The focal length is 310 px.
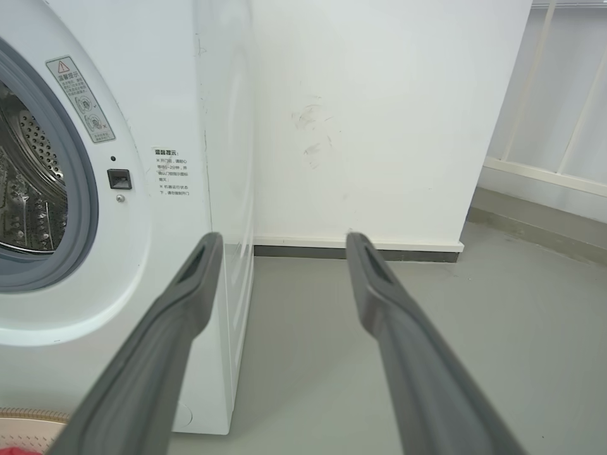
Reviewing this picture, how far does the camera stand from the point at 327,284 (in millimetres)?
960

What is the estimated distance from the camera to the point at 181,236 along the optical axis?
13.23 inches

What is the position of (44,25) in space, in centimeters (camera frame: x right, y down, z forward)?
(-23.0, -18.1, 25.0)

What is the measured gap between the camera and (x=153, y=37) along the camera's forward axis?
24.7cm

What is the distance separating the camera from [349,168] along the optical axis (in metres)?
0.94

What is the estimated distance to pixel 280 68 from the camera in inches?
32.04

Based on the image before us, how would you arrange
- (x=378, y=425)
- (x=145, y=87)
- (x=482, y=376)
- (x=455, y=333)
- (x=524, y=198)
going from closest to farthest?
(x=145, y=87) → (x=378, y=425) → (x=482, y=376) → (x=455, y=333) → (x=524, y=198)

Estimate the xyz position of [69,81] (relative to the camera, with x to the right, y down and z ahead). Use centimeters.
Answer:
(-22.3, -14.0, 27.4)

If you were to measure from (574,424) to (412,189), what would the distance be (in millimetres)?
646

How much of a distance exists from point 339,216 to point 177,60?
79.5 centimetres

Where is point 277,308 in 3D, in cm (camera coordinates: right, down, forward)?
(-7.2, 22.2, 85.2)

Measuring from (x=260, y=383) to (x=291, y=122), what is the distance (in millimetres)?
668

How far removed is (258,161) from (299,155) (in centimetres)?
12.2

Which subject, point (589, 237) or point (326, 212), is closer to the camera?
point (326, 212)

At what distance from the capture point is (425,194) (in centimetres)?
98.3

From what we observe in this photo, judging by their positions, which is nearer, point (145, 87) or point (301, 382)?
point (145, 87)

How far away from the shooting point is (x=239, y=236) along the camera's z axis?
0.55 m

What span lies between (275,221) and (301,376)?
493mm

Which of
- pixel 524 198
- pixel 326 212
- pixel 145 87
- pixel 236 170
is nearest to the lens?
pixel 145 87

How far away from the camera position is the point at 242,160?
57.2 cm

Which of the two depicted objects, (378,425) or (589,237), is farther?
(589,237)

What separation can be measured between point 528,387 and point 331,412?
431 mm

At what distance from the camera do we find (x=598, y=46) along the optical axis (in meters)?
1.11
